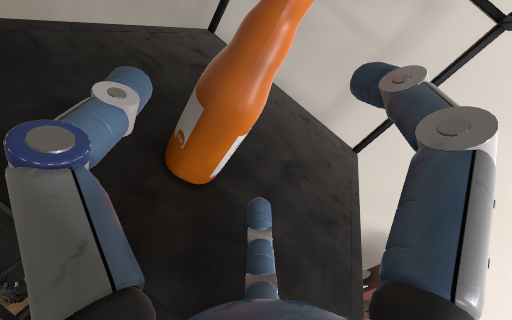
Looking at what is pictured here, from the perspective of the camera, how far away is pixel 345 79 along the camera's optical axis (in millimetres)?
547

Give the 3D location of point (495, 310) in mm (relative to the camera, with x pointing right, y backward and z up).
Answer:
(698, -678, -439)

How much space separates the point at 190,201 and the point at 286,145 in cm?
19.1

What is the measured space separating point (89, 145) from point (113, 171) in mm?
113

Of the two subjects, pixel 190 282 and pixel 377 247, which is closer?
pixel 190 282

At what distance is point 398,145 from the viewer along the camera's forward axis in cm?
57.1

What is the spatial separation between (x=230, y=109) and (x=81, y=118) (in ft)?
0.286

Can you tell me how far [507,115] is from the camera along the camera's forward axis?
47.4 centimetres

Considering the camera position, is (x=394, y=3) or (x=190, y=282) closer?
(x=190, y=282)

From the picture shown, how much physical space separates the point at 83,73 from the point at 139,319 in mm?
241

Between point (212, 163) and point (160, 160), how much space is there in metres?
0.050

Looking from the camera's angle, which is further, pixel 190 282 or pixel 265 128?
pixel 265 128

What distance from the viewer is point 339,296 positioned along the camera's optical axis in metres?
0.207

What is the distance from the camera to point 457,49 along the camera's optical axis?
456 mm

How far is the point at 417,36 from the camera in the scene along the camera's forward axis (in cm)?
46.8

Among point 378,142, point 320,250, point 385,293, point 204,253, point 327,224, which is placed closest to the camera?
point 385,293

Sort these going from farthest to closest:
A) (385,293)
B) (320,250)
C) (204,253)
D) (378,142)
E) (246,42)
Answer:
(378,142)
(320,250)
(204,253)
(246,42)
(385,293)

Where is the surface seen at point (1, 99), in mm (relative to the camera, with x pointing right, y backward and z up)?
(-171, -156, 41)

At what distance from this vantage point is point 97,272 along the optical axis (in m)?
0.047

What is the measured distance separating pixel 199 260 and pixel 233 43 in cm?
14.5

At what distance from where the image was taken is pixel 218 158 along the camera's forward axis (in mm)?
178

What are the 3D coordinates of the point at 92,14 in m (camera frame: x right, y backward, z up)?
(-0.497, -0.707, 0.442)

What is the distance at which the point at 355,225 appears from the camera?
0.989 ft
